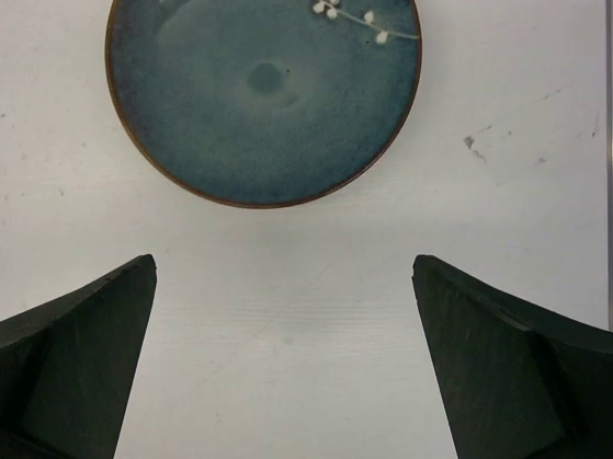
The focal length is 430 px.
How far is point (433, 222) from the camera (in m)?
0.33
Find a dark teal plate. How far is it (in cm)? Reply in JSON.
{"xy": [263, 50], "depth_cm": 31.2}
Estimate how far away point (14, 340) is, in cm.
7.8
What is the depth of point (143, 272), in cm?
13.7
